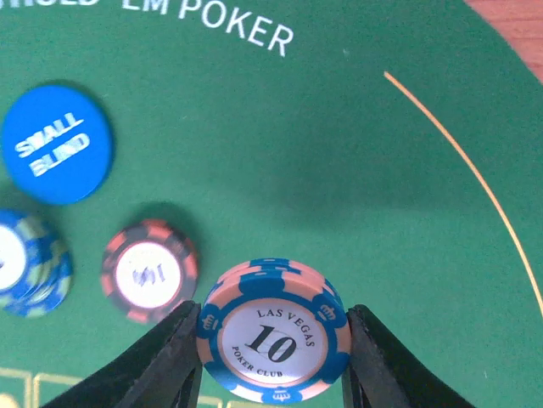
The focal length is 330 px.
1. Distance of the blue disc at 56,143 from the lens in mm? Return JSON.
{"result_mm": 136}
2. Distance of the green mat at 356,144 from the lens in mm? Return JSON.
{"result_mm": 130}
3. Distance of the spot at 512,98 from the lens in mm? Return JSON.
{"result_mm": 124}
4. Distance of the spot at 502,232 from the lens in mm? Return JSON.
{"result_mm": 129}
5. Distance of the spot at 187,82 from the lens in mm? Return JSON.
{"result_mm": 133}
6. Distance of the spot at 261,71 from the lens in mm? Return JSON.
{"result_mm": 130}
